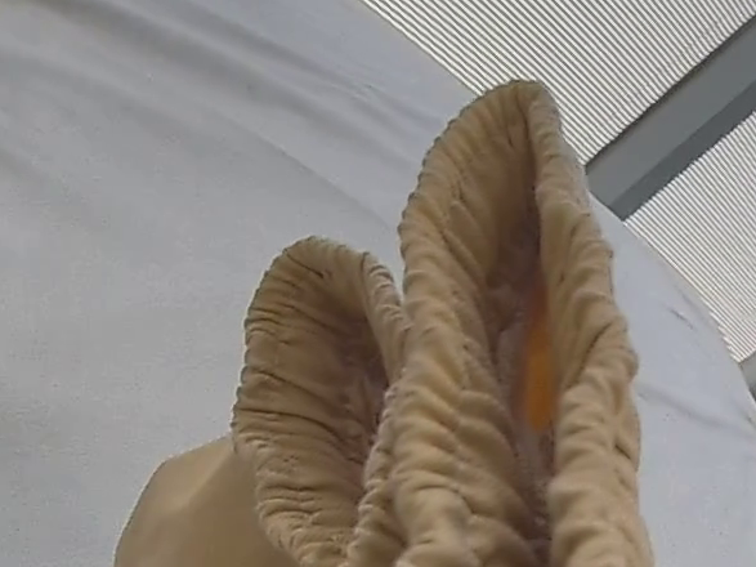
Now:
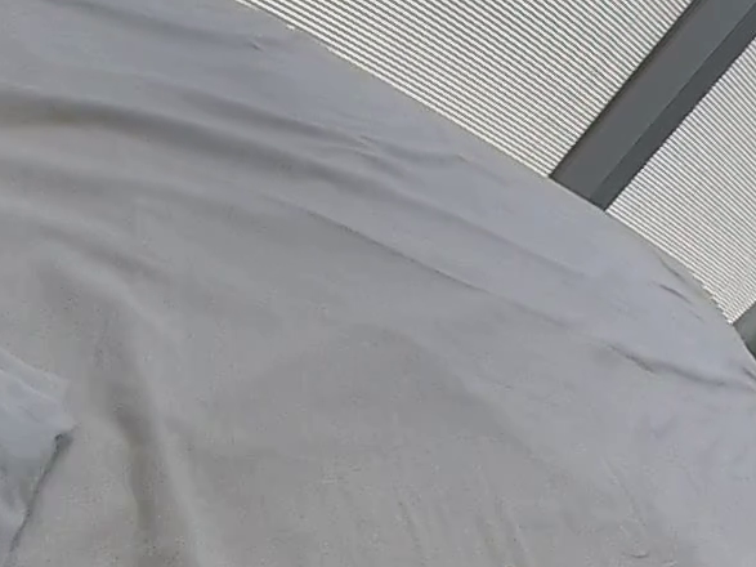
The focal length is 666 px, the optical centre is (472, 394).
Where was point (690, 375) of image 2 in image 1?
[685, 410]
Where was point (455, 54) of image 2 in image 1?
[487, 33]
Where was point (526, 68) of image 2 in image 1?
[561, 61]
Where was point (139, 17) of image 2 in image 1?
out of view
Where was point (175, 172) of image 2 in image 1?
[100, 65]
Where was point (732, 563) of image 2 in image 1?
out of view
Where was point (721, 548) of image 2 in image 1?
out of view
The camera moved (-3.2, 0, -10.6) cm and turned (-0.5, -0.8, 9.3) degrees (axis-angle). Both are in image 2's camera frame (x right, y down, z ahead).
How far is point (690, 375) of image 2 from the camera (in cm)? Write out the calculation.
Match in image 1: (685, 410)
Lens distortion: small
Without the rotation = (685, 410) rotated by (0.5, 0.8, -9.3) degrees = (695, 369)
Shift in y = 369 - 375 = -6 px, too small to triangulate
Estimated depth ≈ 95.2 cm
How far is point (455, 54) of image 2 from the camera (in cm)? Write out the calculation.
Match in image 1: (487, 33)
Lens distortion: too large to triangulate
Estimated depth ≈ 128.1 cm
